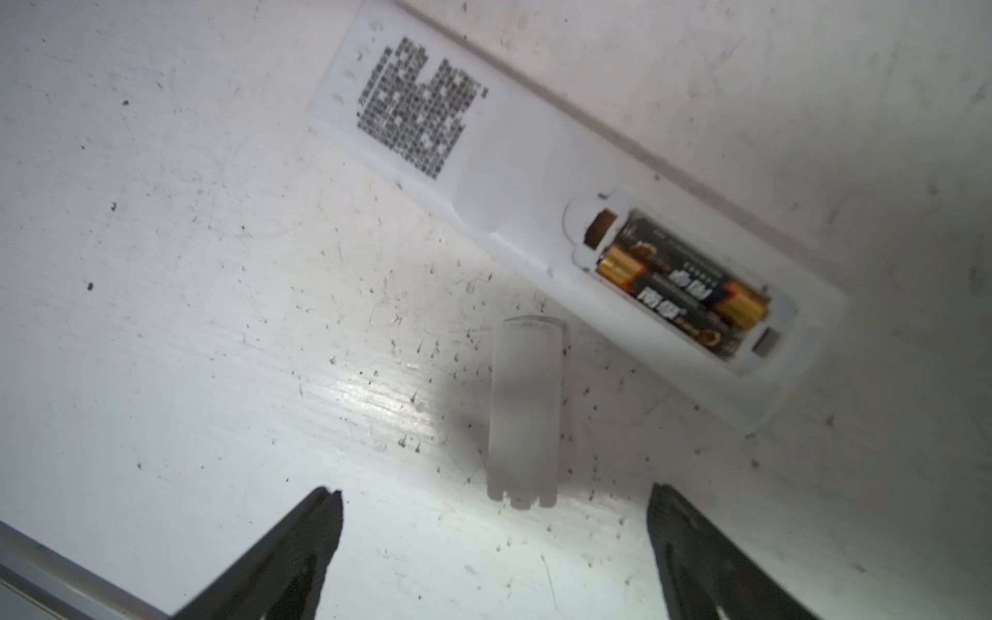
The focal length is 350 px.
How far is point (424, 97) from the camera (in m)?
0.113
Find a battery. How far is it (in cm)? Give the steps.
Position in the image: (656, 248)
Endpoints: (623, 226), (761, 320)
Apparent size = √((761 − 623)² + (320 − 226)²) = 167 px
Real size ≈ 4.6 cm
Depth = focal length × real size / apparent size = 350 × 4.6 / 167 = 9.6 cm
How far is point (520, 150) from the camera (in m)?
0.109
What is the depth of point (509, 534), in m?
0.133
